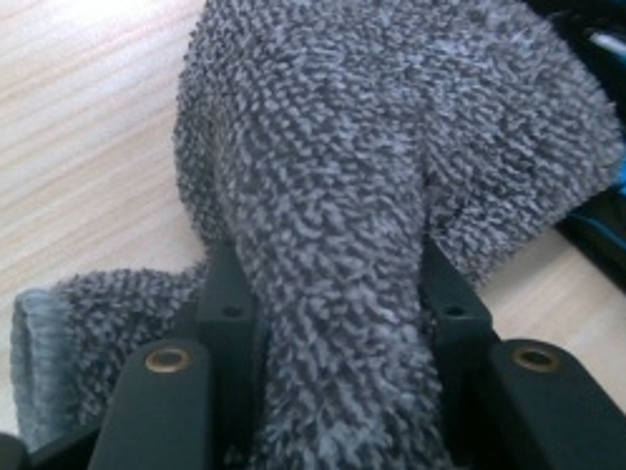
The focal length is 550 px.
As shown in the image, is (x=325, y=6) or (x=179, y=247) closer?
(x=325, y=6)

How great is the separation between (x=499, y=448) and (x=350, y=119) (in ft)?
0.16

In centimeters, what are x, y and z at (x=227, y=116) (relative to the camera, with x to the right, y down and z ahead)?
(-1.4, -1.9, 8.8)

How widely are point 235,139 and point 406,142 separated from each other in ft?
0.09

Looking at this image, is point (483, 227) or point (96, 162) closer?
point (483, 227)

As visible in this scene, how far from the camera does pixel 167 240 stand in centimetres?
12.5

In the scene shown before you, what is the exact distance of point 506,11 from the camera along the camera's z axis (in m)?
0.10

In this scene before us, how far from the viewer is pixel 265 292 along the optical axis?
77mm

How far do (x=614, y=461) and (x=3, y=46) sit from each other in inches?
6.42

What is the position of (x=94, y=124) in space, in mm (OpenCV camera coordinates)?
(-56, -29, 137)

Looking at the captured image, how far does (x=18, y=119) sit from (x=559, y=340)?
0.463 ft

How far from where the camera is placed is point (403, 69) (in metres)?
0.09

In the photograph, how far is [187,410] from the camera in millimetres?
60

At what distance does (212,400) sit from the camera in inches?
2.48

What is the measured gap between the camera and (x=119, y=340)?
0.09 m

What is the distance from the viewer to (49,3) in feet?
0.50

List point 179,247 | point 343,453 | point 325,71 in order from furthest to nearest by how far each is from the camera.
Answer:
point 179,247 → point 325,71 → point 343,453

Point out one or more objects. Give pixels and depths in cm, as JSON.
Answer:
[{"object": "grey cloth", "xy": [378, 189], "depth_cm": 7.9}]
